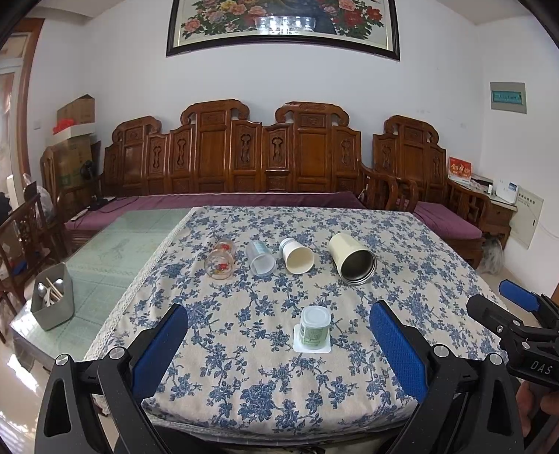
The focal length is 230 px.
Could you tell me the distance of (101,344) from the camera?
0.286 meters

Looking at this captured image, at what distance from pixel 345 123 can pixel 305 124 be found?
0.952 feet

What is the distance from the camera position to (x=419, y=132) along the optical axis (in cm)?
143.7

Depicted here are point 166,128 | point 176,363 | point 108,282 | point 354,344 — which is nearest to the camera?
point 176,363

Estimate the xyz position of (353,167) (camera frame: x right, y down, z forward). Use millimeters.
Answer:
(530, -430, 1525)

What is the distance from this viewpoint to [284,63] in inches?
53.05

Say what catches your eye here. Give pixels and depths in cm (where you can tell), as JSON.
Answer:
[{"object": "flowered glass", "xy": [220, 261]}, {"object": "cream metal tumbler", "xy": [352, 258]}, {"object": "white paper cup", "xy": [297, 255], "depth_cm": 51.7}, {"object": "blue-flowered cloth", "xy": [279, 376], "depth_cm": 28.6}, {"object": "carved wooden sofa", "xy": [264, 156], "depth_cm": 152.6}, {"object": "small green-labelled plastic cup", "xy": [312, 329], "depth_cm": 31.1}]

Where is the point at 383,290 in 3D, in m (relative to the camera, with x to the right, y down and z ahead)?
(0.241, 0.143, 0.469)

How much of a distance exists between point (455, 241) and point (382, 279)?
0.946 meters

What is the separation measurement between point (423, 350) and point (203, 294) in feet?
1.493

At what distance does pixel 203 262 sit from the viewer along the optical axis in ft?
1.836

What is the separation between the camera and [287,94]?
144.0cm

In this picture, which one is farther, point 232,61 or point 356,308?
point 232,61

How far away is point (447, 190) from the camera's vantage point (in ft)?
4.802

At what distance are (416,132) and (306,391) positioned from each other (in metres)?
1.857

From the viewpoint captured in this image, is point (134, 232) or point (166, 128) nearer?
point (134, 232)

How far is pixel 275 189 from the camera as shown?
1.565 meters

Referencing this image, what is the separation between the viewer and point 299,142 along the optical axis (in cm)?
150.5
